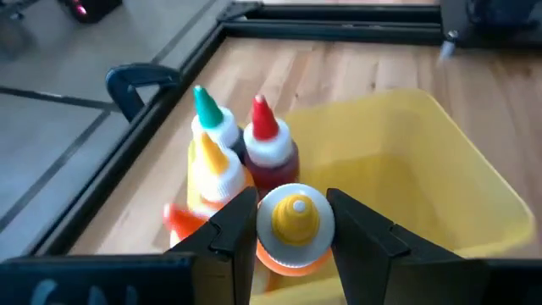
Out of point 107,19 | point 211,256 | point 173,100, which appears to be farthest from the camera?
point 107,19

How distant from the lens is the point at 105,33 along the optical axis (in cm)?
256.7

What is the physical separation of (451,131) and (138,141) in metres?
0.296

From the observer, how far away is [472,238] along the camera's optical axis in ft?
0.651

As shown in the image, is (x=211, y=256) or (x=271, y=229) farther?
(x=271, y=229)

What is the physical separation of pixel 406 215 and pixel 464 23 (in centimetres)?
27.3

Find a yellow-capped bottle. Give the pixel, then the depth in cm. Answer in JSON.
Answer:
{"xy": [294, 222], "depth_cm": 8.7}

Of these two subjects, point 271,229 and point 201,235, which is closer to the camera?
point 201,235

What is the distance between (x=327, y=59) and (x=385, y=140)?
159 millimetres

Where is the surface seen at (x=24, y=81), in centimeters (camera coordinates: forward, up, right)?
(216.3, 58.9, -197.8)

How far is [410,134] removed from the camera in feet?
0.796

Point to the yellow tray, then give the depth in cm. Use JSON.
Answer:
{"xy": [474, 181], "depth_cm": 18.0}

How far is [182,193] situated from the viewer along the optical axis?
262 mm

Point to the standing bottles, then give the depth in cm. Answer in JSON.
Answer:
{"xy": [241, 144], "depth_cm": 17.7}

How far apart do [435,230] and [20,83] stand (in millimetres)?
2962

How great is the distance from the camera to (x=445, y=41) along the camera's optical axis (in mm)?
335

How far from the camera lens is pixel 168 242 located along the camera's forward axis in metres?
0.232

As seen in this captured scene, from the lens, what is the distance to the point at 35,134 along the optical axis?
172.4 centimetres

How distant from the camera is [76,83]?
6.765 feet

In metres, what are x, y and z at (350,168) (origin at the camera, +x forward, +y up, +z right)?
(0.254, -0.012, 0.071)
